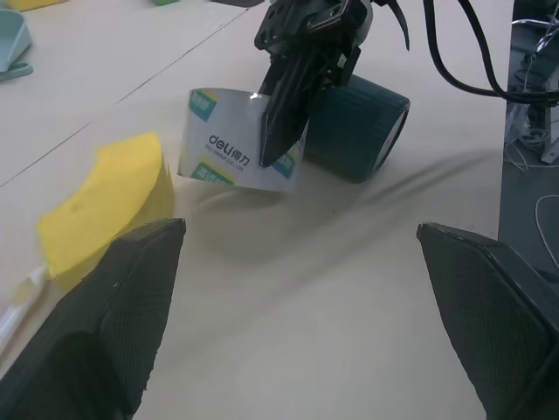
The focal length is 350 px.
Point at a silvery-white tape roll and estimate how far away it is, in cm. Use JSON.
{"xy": [219, 141], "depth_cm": 23.7}
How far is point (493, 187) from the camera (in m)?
0.306
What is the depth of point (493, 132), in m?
0.357
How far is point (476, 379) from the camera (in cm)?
7.3
